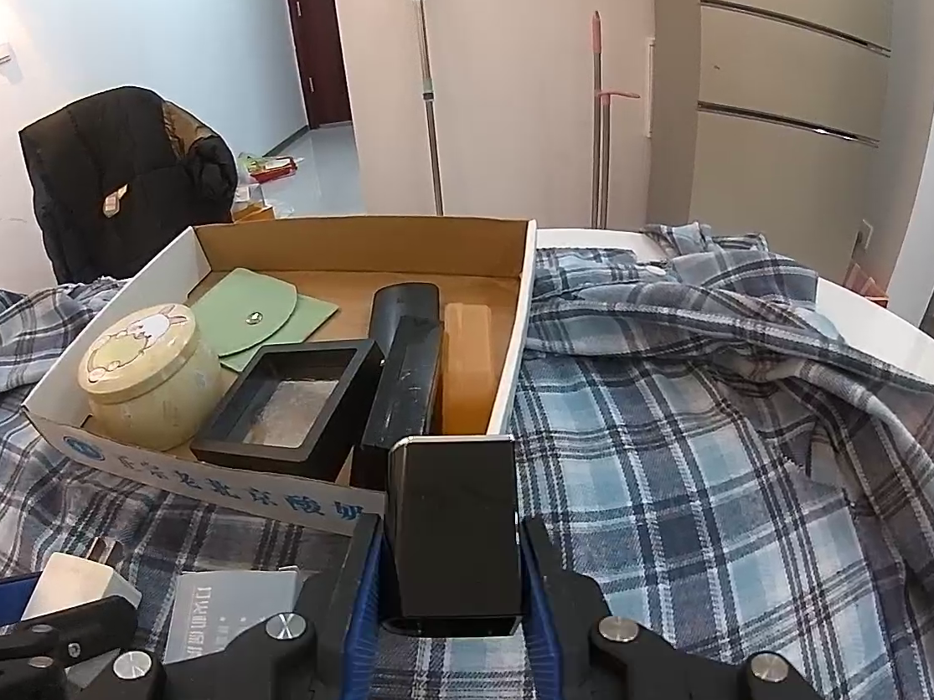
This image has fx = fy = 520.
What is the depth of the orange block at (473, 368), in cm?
19.9
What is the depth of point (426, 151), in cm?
151.2
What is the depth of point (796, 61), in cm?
75.0
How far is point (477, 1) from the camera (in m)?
1.165
